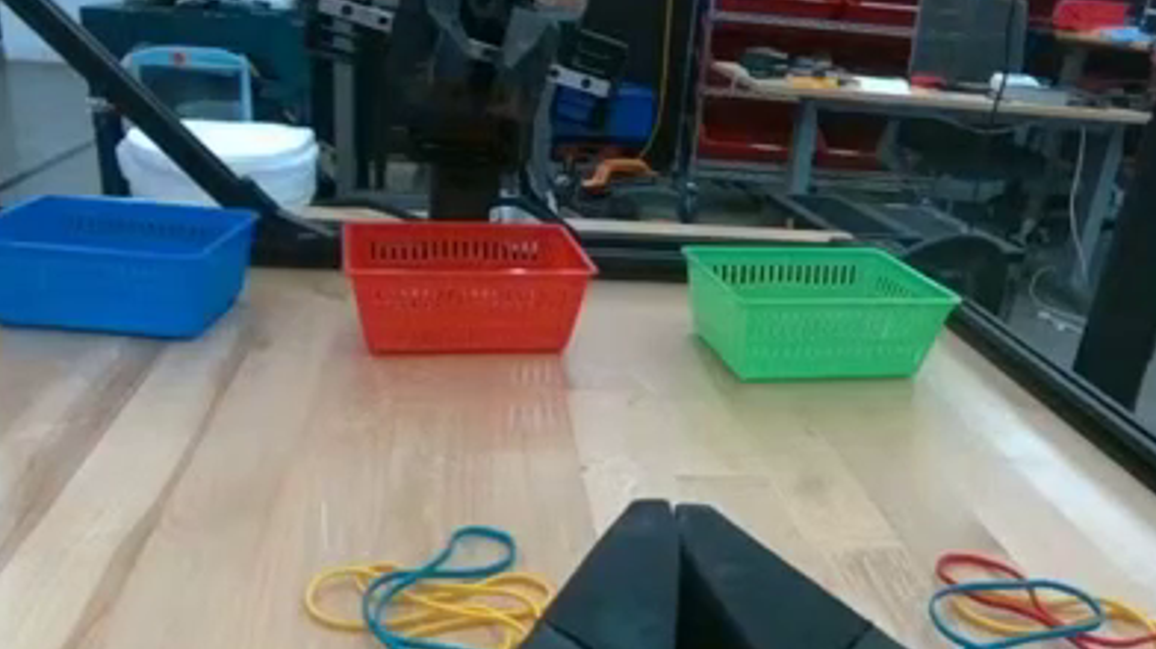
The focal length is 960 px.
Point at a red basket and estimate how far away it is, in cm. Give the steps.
Location: (467, 287)
Edge pixels: (355, 287), (585, 287)
Size in the image = 585 - 355 = 230 px
Real size ≈ 13.7 cm
Distance = focal length × real size / size in the image = 960 × 13.7 / 230 = 57.2 cm
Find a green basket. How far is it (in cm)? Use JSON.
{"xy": [806, 311], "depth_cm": 56.7}
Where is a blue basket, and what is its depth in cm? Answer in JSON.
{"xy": [119, 266], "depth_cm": 55.4}
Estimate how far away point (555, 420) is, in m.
0.52
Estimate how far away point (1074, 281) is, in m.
3.45
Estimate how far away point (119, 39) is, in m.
2.44
